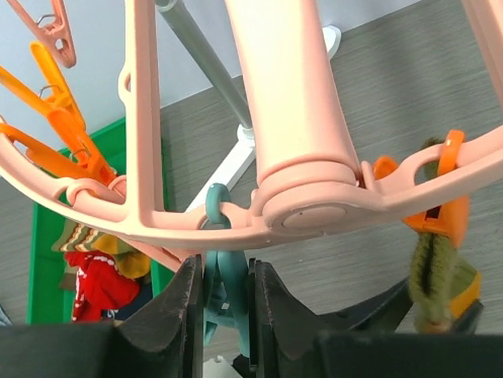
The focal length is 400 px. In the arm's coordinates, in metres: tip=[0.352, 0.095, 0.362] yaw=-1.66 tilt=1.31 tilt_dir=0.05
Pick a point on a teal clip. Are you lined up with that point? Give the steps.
Teal clip: at (226, 267)
Spot straight below the gripper: (232, 271)
Error right in the image ~ 0.007 m
Error up in the image ~ -0.004 m
Image right, in the arm's axes = (cos(yaw), sin(yaw)) = (cos(-1.66), sin(-1.66)) = (-0.089, -0.996)
Image up, in the arm's axes = (-sin(yaw), cos(yaw)) = (0.996, -0.089)
Move = error right * image right + error up * image up = 0.007 * (-0.089, -0.996) + (-0.004) * (0.996, -0.089) = (-0.005, -0.007) m
New position = tip + move = (0.352, 0.095) + (-0.005, -0.007) = (0.347, 0.088) m
Length of the move = sqrt((-0.005)**2 + (-0.007)**2) = 0.009 m
Lined up (within 0.02 m)? 0.009 < 0.02, so yes
